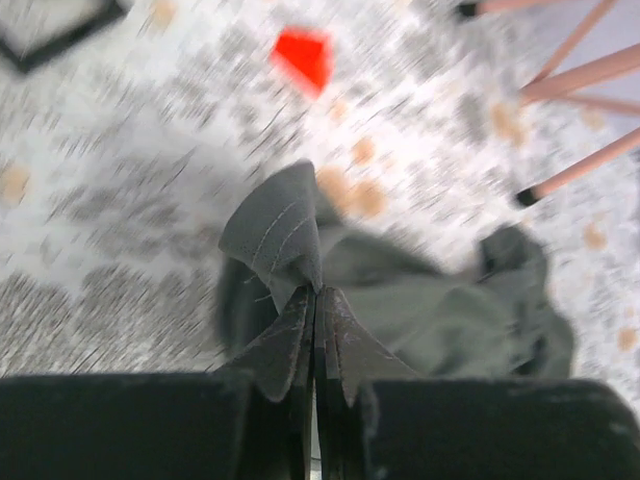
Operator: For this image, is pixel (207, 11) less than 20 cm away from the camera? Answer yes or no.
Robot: No.
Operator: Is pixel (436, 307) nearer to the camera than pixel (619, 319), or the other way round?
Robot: pixel (436, 307)
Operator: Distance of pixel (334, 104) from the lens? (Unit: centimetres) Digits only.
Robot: 34.3
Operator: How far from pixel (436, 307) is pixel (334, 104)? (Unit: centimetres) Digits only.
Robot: 16.9
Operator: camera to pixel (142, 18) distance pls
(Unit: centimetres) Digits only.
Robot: 25.4
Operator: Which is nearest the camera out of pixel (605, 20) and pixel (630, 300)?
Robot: pixel (605, 20)
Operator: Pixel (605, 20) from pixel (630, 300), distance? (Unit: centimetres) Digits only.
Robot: 43.2
